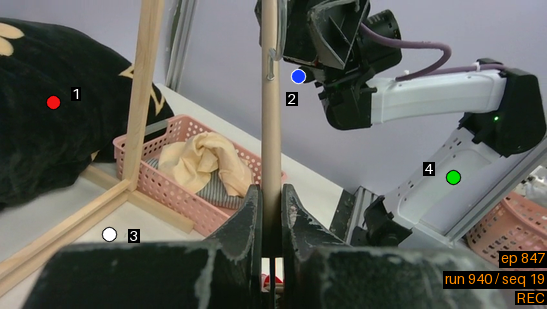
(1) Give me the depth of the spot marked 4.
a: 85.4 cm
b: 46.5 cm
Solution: b: 46.5 cm
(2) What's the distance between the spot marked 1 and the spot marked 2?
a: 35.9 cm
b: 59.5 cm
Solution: b: 59.5 cm
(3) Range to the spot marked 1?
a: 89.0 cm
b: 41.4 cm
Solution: b: 41.4 cm
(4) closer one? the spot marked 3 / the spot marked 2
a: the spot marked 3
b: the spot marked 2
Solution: a: the spot marked 3
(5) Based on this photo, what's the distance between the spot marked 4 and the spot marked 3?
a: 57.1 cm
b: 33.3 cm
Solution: a: 57.1 cm
